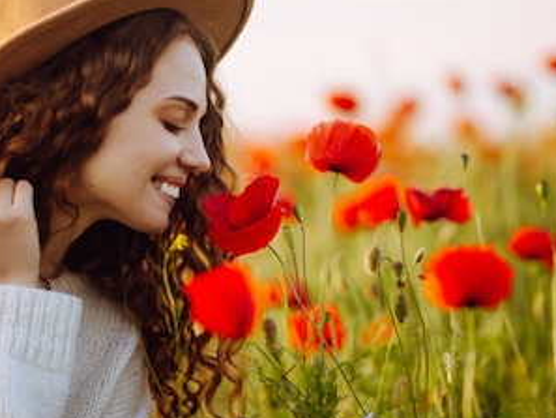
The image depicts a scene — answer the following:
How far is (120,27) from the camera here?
1.94 m

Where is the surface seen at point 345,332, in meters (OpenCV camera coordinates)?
(0.14, 0.25, 2.43)

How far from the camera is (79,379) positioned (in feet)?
6.64

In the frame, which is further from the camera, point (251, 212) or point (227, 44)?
point (227, 44)

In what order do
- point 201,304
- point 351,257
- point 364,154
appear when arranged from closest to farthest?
point 201,304 < point 364,154 < point 351,257

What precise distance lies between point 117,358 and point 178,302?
20cm

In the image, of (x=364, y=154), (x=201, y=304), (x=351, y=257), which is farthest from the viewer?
(x=351, y=257)

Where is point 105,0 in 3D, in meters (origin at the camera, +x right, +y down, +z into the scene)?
(-0.27, -0.32, 1.86)

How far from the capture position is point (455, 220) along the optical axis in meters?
2.06

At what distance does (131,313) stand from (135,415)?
178 millimetres

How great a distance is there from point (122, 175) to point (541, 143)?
3.55 m

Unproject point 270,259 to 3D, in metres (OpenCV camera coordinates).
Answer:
(-0.02, 0.13, 3.03)

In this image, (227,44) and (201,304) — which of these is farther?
(227,44)

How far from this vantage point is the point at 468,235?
12.6ft

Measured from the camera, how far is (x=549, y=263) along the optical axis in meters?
2.33

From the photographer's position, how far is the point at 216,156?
2.20 meters

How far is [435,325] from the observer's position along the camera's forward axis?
293 centimetres

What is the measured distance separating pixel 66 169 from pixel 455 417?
2.39ft

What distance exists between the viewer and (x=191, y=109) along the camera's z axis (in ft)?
6.41

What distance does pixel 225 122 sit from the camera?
2.25 metres

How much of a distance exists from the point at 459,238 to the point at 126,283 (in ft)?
6.17

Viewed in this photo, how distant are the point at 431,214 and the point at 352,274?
3.77 feet

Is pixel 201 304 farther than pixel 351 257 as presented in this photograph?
No
